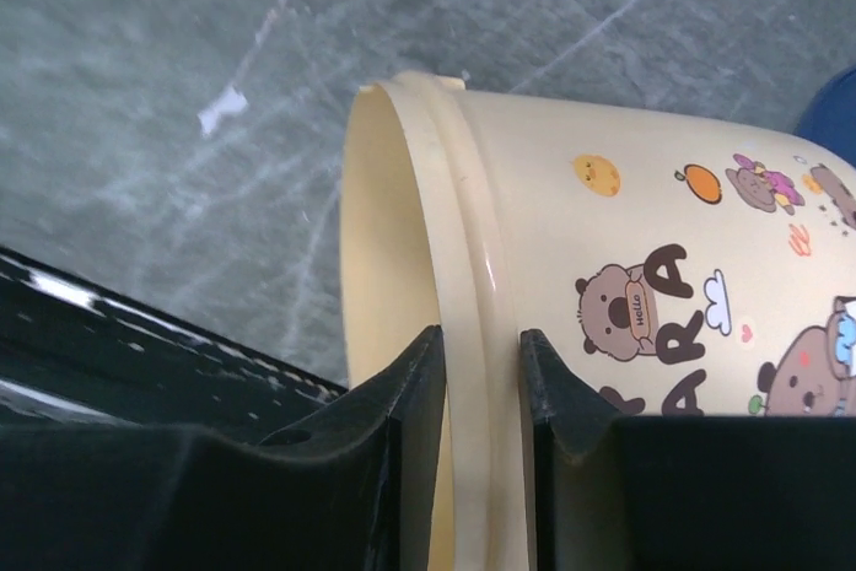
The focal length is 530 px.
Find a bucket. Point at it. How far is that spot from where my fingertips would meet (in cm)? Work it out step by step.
Where the fingertips would meet: pixel (485, 340), depth ≈ 14.9 cm
Bucket: pixel (674, 238), depth ≈ 17.1 cm
Forward = object depth − fingertip depth = 17.1 − 14.9 = 2.2 cm
Right of the fingertips ≈ 6.0 cm
Down from the fingertips ≈ -3.0 cm
Straight-line distance = √(forward² + right² + down²) = √(2.2² + 6.0² + (-3.0)²) = 7.1 cm
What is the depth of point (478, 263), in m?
0.14
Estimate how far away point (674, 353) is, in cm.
16.4
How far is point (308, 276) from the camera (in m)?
0.34
